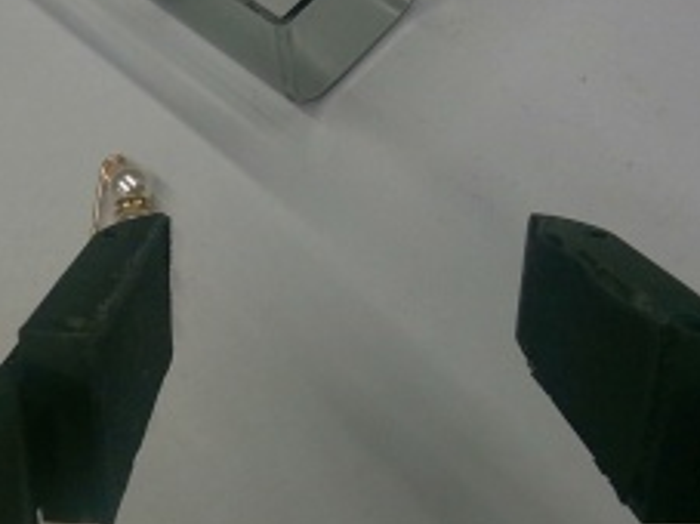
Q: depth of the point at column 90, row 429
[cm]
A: 6.5
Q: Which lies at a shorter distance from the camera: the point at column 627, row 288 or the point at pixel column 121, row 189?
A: point at column 627, row 288
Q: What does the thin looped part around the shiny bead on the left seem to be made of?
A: It looks like gold-coloured metal.
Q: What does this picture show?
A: It shows an open pair of dark gripper jaws above a pale surface, with a small beaded gold-coloured item by the left jaw and part of a grey frame-like object at the top.
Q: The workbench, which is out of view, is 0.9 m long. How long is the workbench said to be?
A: The workbench is said to be 0.9 m long.
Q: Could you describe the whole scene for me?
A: Two dark gripper fingers reach in from the lower left and right over a plain pale surface. Just beyond the tip of the left finger is a small gold-coloured item with a shiny pearl-like bead, partly hidden by the finger. At the top, the corner of a greyish frame-like object with an opening comes into view.
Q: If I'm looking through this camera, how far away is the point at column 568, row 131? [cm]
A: 18.5
